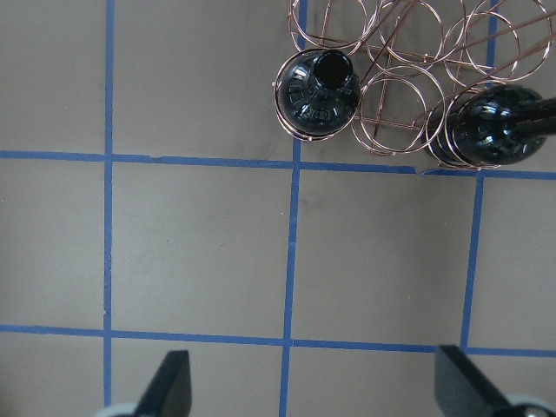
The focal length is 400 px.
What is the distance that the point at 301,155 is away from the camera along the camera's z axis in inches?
20.33

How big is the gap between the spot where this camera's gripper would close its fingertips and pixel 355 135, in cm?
37.0

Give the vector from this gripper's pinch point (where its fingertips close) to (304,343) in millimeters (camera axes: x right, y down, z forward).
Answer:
(18, 126, 384)

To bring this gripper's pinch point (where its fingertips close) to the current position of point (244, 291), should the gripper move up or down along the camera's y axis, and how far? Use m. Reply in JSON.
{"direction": "down", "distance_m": 0.054}

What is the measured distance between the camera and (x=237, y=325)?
0.542 meters

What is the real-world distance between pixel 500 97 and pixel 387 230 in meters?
0.225

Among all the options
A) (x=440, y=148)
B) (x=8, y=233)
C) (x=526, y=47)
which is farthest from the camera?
(x=8, y=233)

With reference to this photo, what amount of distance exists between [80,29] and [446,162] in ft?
1.566

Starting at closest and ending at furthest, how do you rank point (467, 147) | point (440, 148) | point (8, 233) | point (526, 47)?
point (467, 147), point (440, 148), point (526, 47), point (8, 233)

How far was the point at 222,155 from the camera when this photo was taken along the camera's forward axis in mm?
518

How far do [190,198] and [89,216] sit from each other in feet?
0.449

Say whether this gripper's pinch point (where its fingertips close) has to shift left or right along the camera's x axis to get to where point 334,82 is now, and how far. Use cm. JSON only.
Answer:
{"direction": "right", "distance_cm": 2.2}

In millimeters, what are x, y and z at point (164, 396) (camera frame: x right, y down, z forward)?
(-33, 54, 113)

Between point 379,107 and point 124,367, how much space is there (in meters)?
0.488

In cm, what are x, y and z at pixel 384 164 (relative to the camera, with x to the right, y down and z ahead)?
(13.0, -5.3, 51.6)

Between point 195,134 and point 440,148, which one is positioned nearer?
point 440,148

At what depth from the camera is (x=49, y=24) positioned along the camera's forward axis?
0.505 m

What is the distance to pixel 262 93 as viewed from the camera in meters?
0.509

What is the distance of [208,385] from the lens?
55.2 centimetres

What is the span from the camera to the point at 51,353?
21.72 inches

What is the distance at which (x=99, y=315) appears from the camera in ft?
1.786

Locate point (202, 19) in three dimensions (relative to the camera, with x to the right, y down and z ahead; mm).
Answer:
(-100, -233, 501)

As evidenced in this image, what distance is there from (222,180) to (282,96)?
19.2 centimetres

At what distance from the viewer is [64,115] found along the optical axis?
0.517 m

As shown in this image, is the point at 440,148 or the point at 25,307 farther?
the point at 25,307

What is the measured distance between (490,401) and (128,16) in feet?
1.803
